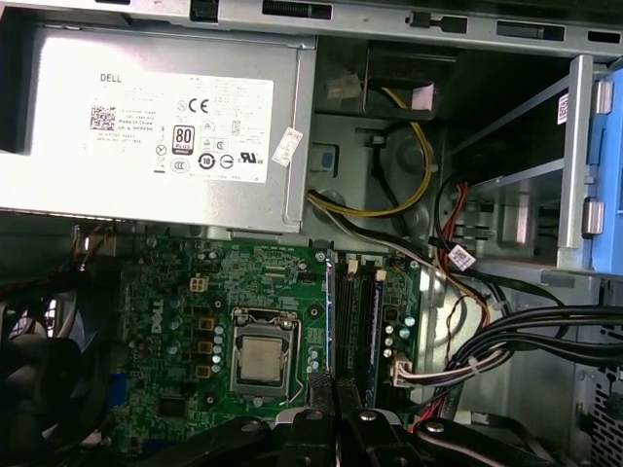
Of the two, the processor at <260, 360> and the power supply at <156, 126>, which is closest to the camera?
The power supply
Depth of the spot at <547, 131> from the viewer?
Roughly 175 millimeters
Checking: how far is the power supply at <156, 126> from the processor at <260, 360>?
Roughly 195 millimeters
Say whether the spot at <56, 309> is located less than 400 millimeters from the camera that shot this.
Yes
